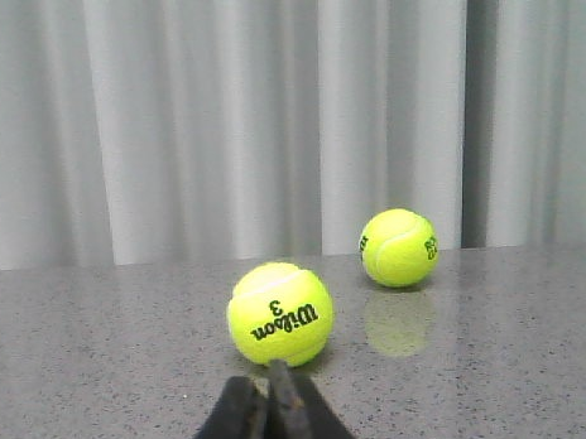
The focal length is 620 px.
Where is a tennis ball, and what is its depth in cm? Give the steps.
Position in the image: (279, 308)
Endpoints: (226, 314), (332, 314)
Size in the image = 332 - 226 = 106 px
Real size ≈ 6.7 cm
Distance from the camera = focal length × real size / size in the image = 620 × 6.7 / 106 = 39.2 cm
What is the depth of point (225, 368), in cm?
40.8
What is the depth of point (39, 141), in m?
0.660
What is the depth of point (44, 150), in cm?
66.5
